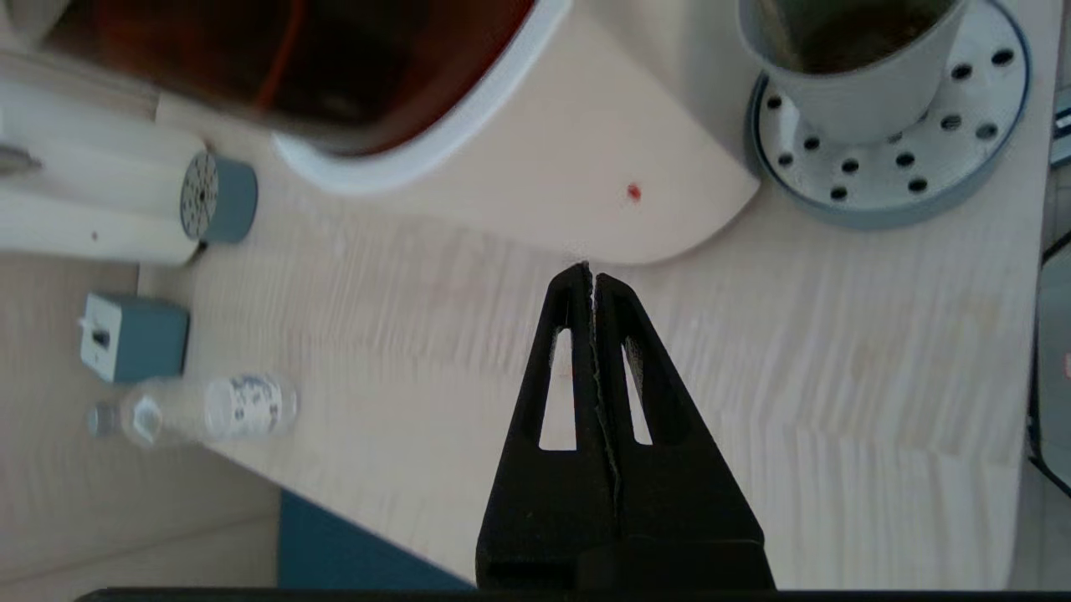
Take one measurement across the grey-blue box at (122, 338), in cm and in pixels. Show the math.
Physical span ≈ 14.9 cm
Opposite edges: (81, 334), (186, 346)
Span in the image = √((186 − 81)² + (346 − 334)²) = 106 px
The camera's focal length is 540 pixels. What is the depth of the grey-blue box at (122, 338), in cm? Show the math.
Distance from the camera = focal length × physical span ÷ span in the image = 540 × 14.9 ÷ 106 = 75.9 cm
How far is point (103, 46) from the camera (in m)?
0.140
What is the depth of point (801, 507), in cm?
32.0
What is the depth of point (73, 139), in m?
0.650
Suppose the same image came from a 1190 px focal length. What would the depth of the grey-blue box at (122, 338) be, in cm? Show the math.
Distance from the camera = focal length × physical span ÷ span in the image = 1190 × 14.9 ÷ 106 = 167.3 cm
